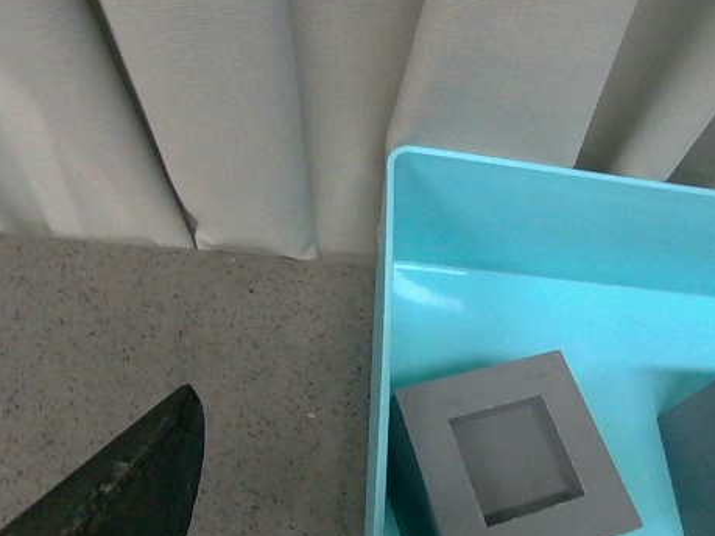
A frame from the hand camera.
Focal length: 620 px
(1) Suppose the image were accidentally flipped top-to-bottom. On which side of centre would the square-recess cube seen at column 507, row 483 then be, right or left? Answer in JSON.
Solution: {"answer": "right"}
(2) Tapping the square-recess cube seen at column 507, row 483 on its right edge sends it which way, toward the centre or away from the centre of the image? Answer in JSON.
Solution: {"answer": "toward the centre"}
